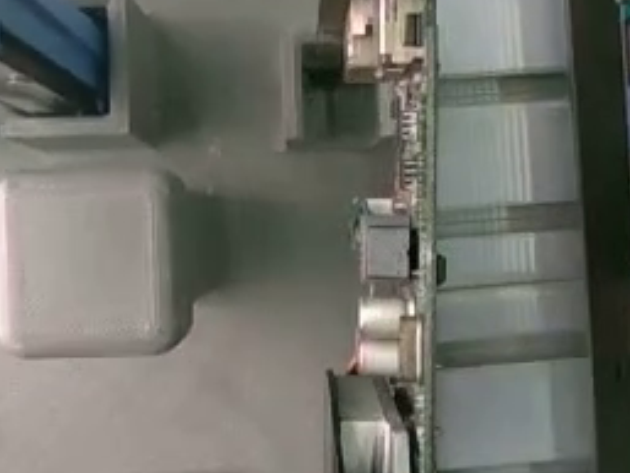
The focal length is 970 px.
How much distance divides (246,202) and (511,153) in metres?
0.082

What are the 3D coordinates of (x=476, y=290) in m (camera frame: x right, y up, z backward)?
(0.050, -0.017, -0.296)

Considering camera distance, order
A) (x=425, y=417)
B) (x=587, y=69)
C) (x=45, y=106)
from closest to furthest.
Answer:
(x=425, y=417) → (x=45, y=106) → (x=587, y=69)

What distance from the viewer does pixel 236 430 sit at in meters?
0.291

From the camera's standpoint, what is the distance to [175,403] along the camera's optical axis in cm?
29.0

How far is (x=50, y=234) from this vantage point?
14.7 centimetres

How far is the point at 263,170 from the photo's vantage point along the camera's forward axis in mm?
290

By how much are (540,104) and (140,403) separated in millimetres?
151

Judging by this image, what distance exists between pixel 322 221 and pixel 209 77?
55 millimetres

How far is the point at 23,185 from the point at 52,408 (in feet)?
0.514

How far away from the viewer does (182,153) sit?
0.950 feet

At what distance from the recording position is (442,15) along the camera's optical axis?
0.965 ft

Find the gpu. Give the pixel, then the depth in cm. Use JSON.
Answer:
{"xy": [386, 312], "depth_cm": 14.9}

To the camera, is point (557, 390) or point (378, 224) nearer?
point (378, 224)

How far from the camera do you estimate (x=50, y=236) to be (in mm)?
147

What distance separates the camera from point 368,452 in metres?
0.139

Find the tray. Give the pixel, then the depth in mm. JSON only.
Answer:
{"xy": [84, 268], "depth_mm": 147}

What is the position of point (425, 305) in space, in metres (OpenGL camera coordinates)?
(0.016, -0.010, -0.143)

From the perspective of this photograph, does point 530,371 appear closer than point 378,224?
No
